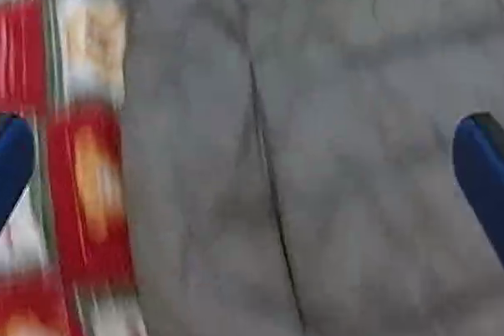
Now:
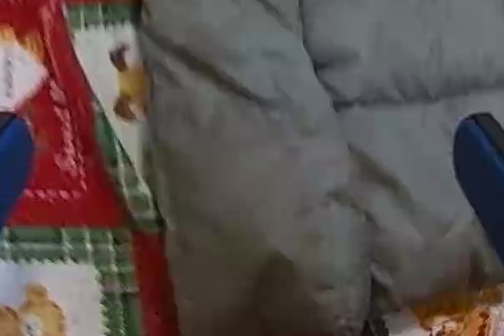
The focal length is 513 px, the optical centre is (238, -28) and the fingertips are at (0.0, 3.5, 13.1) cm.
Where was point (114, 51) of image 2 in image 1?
out of view
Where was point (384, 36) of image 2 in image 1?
[375, 285]
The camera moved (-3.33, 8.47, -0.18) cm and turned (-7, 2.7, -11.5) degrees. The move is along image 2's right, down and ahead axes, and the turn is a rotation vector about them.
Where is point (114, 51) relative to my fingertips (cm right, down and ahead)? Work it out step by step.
Same point in image 1: out of view, so can't triangulate
Estimated depth ≈ 18.0 cm
Right of the camera ≈ -4.5 cm
Down from the camera ≈ 2.9 cm
Offset = (right, down, depth) - fingertips = (-4.5, 2.9, 18.0) - (0.0, 3.5, 13.1) = (-4.5, -0.6, 4.9) cm
Between the fingers? no
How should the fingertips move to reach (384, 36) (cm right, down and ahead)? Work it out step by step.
Same point in image 1: (375, 285)
Lens distortion: too large to triangulate
Estimated depth ≈ 18.8 cm
Right of the camera ≈ 5.5 cm
Down from the camera ≈ 2.4 cm
Offset = (right, down, depth) - fingertips = (5.5, 2.4, 18.8) - (0.0, 3.5, 13.1) = (5.5, -1.1, 5.7) cm
Between the fingers? no
